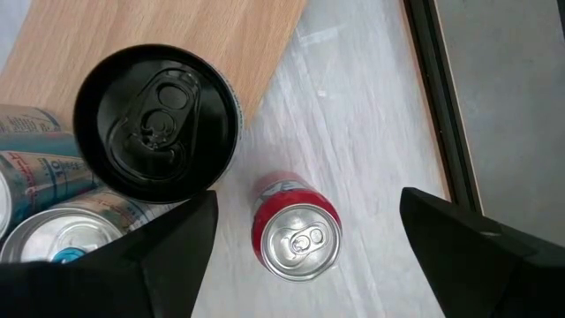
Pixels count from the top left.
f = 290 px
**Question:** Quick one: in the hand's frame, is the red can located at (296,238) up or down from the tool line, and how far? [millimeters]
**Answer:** Down 61 millimeters.

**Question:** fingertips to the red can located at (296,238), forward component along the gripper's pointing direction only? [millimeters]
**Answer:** Approx. 64 millimeters.

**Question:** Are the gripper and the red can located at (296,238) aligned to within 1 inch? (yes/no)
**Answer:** No

